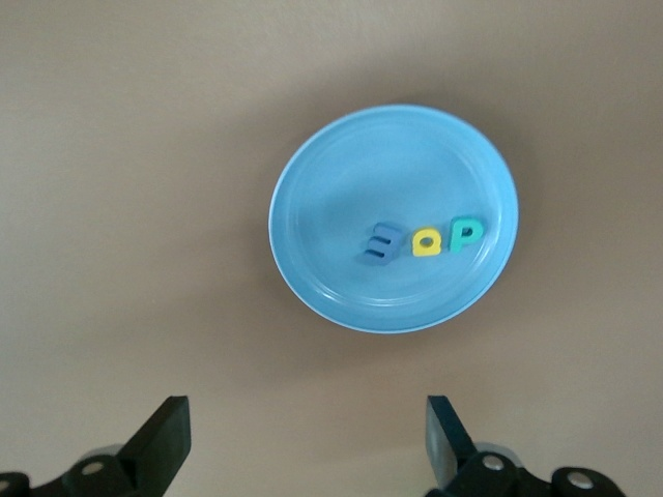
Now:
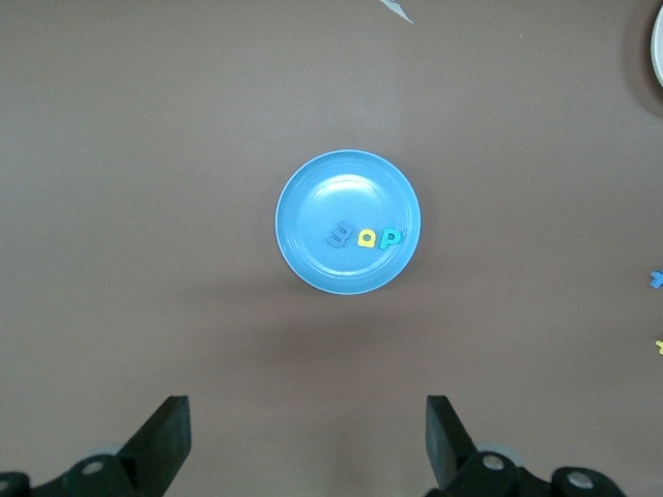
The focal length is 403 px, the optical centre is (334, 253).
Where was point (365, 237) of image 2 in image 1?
[423, 242]
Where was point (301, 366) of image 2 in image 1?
[363, 411]
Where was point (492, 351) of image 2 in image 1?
[643, 354]
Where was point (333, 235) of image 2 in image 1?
[370, 249]
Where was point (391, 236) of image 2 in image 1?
[466, 231]
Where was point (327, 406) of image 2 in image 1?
[407, 446]
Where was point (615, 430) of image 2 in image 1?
out of view
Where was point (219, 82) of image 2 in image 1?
[102, 33]
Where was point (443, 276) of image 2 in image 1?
[560, 270]
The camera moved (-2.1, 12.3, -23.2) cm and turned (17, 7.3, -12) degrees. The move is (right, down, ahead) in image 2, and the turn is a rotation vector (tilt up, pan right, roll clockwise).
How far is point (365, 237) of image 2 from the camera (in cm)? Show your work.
Match in image 1: (423, 242)
Lens distortion: small
Without the rotation = (423, 242) rotated by (-17, -7.3, 12) degrees = (361, 377)
Parallax in y = 377 - 237 = 140 px
Pixels from centre = 377 - 253 = 124 px
Depth = (focal length * move down - pixels from centre * move ahead) / parallax = (403 * 12.3 - 124 * (-23.2)) / 140 = (4956.9 - (-2876.8)) / 140 = 7833.7 / 140 = 56.0 cm
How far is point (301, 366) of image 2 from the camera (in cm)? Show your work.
Match in image 1: (363, 411)
Lens distortion: small
Without the rotation = (363, 411) rotated by (-17, -7.3, 12) degrees = (258, 570)
Parallax in y = 570 - 366 = 204 px
Pixels from centre = 570 - 253 = 317 px
Depth = (focal length * move down - pixels from centre * move ahead) / parallax = (403 * 12.3 - 317 * (-23.2)) / 204 = (4956.9 - (-7354.4)) / 204 = 12311.3 / 204 = 60.3 cm
